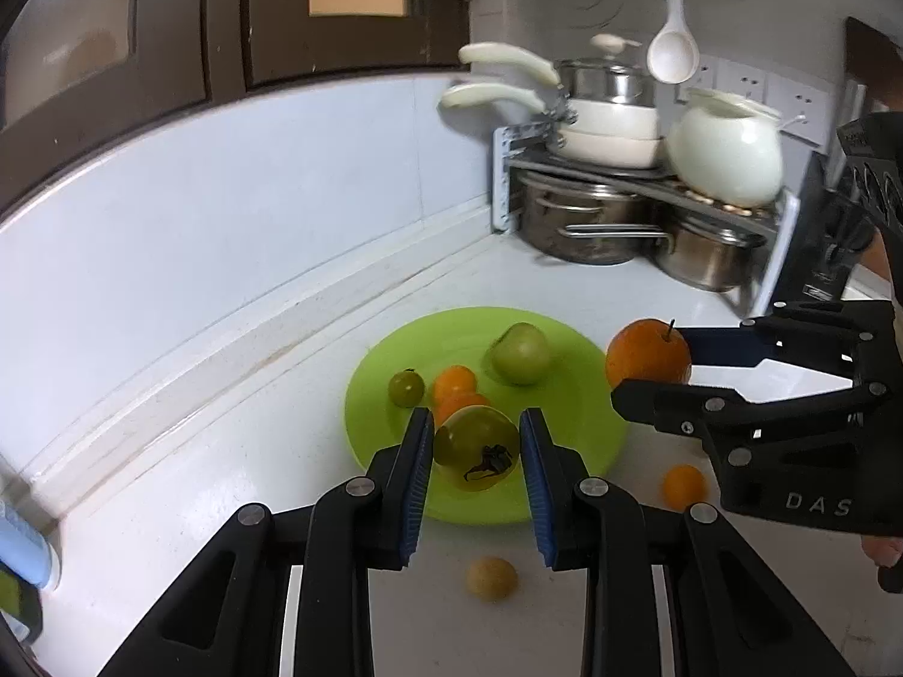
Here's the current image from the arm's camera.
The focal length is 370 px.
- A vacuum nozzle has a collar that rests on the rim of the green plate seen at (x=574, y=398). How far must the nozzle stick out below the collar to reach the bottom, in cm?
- approx. 1.5 cm
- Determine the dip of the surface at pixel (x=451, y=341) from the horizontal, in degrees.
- approx. 17°
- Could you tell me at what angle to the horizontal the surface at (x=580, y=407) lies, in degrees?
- approx. 20°
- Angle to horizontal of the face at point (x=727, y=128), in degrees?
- approx. 79°
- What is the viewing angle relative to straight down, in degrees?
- approx. 51°
